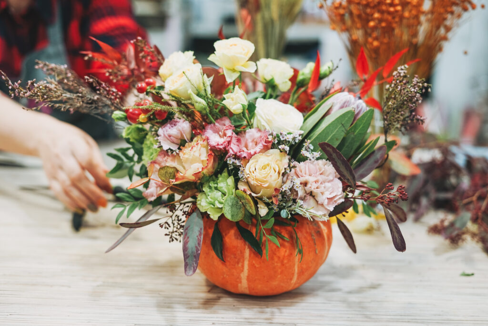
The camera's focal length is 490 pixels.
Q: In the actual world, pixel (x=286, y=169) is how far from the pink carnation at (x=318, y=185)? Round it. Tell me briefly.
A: Best guess: 5 centimetres.
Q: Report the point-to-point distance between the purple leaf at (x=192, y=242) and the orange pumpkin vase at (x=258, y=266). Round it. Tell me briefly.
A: roughly 11 centimetres
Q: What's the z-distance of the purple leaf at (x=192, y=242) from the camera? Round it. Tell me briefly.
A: Roughly 67 centimetres.
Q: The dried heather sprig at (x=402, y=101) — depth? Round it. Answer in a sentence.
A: It's about 73 centimetres away.
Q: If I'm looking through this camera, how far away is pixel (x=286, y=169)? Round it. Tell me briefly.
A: Around 69 centimetres.
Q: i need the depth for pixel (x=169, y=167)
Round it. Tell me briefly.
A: About 70 centimetres.
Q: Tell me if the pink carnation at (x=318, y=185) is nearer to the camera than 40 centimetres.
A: Nope
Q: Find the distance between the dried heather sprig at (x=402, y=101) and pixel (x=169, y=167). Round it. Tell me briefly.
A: ~36 centimetres
